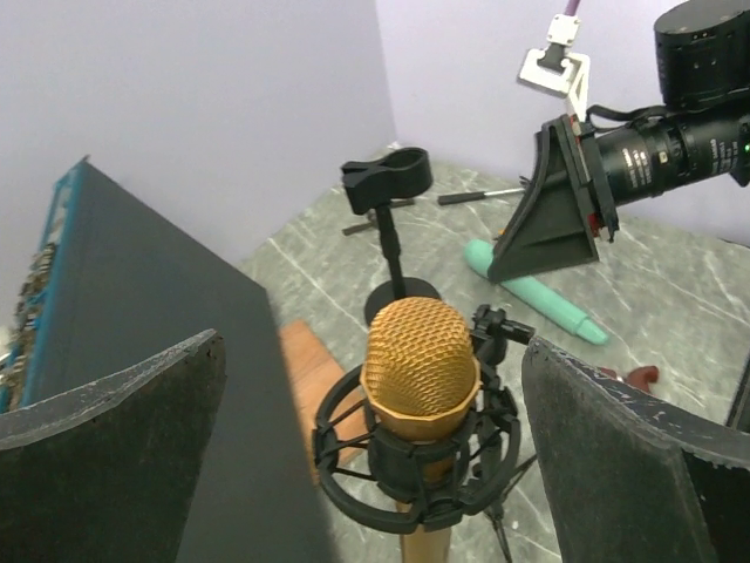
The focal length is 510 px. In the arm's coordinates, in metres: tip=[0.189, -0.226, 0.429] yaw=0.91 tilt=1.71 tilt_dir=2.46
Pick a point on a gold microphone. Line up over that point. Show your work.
Gold microphone: pixel (418, 357)
Spot straight below the gripper: (411, 493)
Gap right in the picture ≈ 0.010 m
Gap up in the picture ≈ 0.023 m
Picture right, in the arm's axes = (cos(yaw), sin(yaw)) = (cos(0.91), sin(0.91)) = (0.614, 0.790)
Picture up, in the arm's axes = (-sin(yaw), cos(yaw)) = (-0.790, 0.614)
Move = gap right × picture right + gap up × picture up = 0.010 × (0.614, 0.790) + 0.023 × (-0.790, 0.614) = (-0.012, 0.022) m
Target = tip + move = (0.189, -0.226) + (-0.012, 0.022) = (0.177, -0.204) m
Length of the move = √((-0.012)² + 0.022²) = 0.025 m
Lined up already (within 0.02 m)? 0.025 ≥ 0.02, so no
